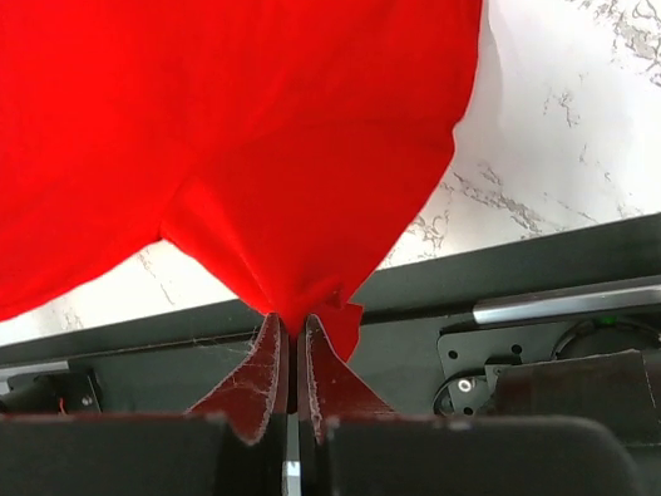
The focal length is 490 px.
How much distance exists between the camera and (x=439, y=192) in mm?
318

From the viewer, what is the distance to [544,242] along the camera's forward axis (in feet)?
0.976

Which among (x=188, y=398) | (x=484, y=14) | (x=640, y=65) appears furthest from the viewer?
(x=188, y=398)

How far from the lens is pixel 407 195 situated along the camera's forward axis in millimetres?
283

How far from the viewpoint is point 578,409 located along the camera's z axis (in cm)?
17.7

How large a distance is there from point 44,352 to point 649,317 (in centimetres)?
63.5

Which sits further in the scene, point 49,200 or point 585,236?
point 49,200

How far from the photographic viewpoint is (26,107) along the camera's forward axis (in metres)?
0.317

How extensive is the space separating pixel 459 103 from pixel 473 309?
5.12 inches

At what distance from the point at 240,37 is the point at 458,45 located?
0.423 ft

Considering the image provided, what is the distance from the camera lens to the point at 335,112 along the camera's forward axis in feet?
0.973

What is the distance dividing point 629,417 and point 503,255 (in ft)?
0.504

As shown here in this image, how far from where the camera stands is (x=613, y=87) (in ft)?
0.864

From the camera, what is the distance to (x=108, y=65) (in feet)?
0.974

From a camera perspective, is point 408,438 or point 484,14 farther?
point 484,14

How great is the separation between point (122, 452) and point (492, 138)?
0.975ft

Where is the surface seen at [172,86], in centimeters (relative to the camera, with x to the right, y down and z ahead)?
(-9.8, -10.0, 29.9)

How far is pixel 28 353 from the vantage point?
62.1cm

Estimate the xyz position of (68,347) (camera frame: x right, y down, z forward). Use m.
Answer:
(-0.317, 0.120, 0.571)

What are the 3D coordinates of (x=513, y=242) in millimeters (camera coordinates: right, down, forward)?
(111, -3, 306)

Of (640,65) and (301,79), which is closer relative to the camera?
(640,65)

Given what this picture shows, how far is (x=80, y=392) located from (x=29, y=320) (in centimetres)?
12.7

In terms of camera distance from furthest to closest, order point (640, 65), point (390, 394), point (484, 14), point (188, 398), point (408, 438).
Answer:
point (188, 398)
point (390, 394)
point (484, 14)
point (640, 65)
point (408, 438)
